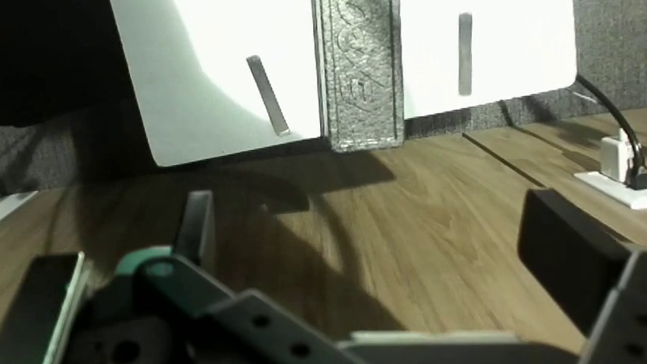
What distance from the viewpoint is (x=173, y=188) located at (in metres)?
1.091

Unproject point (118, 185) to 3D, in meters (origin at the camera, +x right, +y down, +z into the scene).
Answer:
(-0.430, 0.008, 1.157)

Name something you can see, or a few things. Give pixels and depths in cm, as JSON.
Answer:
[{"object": "plugged-in wall socket", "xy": [637, 189], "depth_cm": 78.9}, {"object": "white board eraser", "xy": [361, 56], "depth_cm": 36.3}]

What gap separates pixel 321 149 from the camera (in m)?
1.207

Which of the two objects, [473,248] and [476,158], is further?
[476,158]

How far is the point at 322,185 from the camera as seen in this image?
981 mm

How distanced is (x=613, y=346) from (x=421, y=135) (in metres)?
1.142

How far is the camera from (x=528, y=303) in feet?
1.842

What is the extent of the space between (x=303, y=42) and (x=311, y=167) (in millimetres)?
713

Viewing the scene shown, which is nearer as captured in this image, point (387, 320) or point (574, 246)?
point (574, 246)

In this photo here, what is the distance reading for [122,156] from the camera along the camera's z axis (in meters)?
1.195

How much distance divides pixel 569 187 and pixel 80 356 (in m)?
0.841

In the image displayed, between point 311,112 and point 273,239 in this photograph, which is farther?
point 273,239

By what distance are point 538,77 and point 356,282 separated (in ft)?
1.070

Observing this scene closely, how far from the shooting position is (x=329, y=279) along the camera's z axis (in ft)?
2.131

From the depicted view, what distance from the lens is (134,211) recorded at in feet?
3.223

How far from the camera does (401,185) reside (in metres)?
0.930

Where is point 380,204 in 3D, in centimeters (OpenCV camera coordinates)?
(8.4, 3.2, 86.4)
